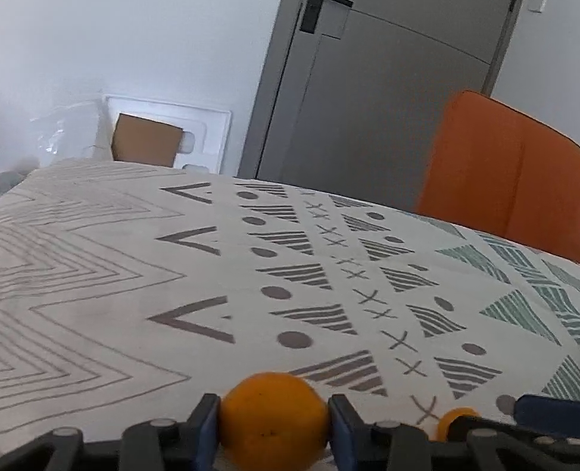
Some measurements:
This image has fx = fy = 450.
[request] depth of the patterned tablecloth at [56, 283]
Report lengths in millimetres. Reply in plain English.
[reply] It's 216mm away.
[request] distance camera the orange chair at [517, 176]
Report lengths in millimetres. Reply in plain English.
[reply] Somewhere near 754mm.
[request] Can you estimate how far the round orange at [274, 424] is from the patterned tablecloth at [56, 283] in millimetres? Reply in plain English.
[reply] It's about 158mm.
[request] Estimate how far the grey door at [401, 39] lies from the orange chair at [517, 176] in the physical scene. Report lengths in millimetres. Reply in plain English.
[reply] 953mm
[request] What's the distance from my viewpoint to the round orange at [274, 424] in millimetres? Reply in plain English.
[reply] Estimated at 122mm.
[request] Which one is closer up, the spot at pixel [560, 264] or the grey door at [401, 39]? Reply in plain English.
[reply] The spot at pixel [560, 264] is the nearer one.
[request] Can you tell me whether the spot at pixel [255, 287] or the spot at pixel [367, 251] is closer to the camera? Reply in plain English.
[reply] The spot at pixel [255, 287] is closer.
